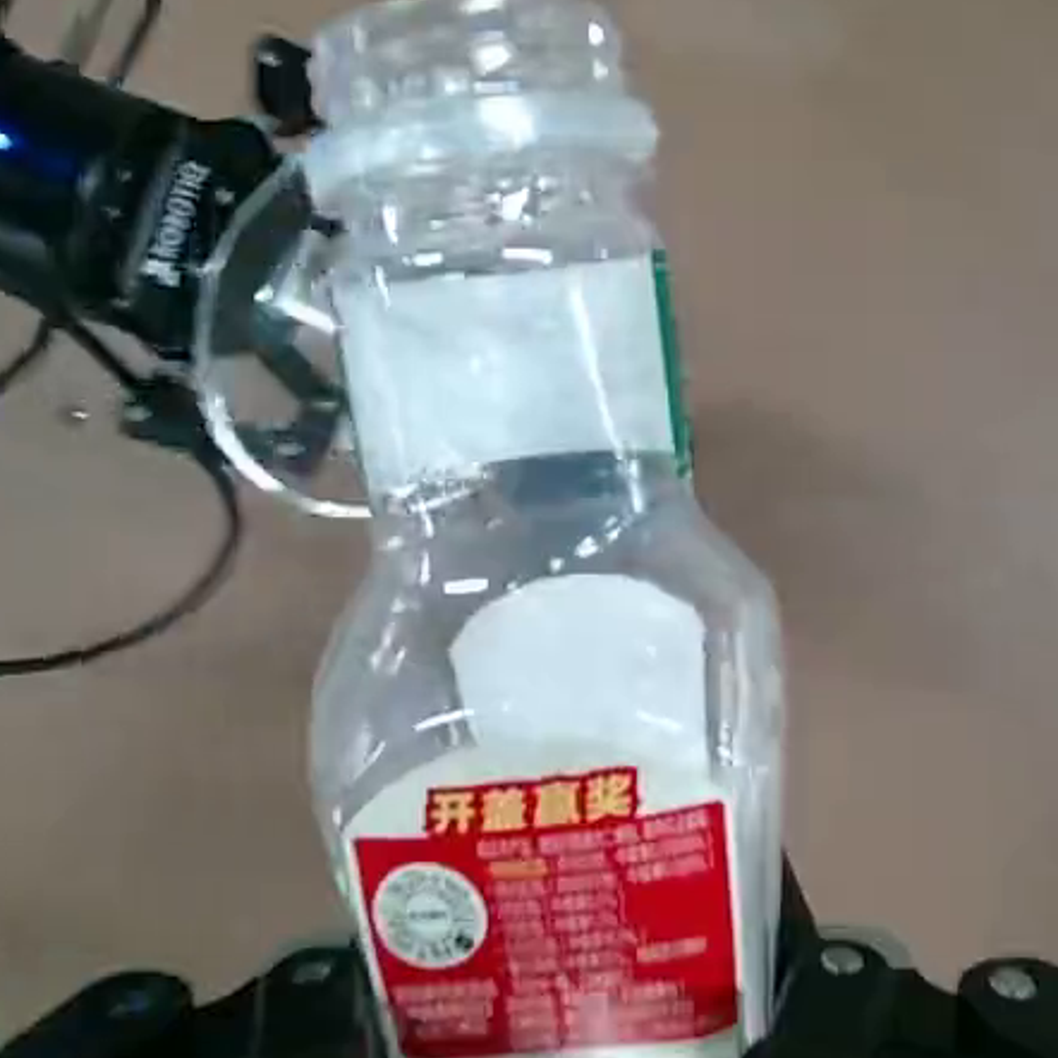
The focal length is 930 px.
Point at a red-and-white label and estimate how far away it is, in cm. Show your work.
Pixel: (551, 917)
Endpoints: (370, 927), (730, 898)
Span in pixels = √((730 − 370)² + (927 − 898)²) = 361 px
Actual span ≈ 4.0 cm
Distance = focal length × actual span / span in pixels = 930 × 4.0 / 361 = 10.3 cm
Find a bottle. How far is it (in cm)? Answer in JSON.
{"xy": [546, 733], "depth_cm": 9.9}
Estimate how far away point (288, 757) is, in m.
0.639
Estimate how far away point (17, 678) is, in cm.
66.3
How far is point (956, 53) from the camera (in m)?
0.604
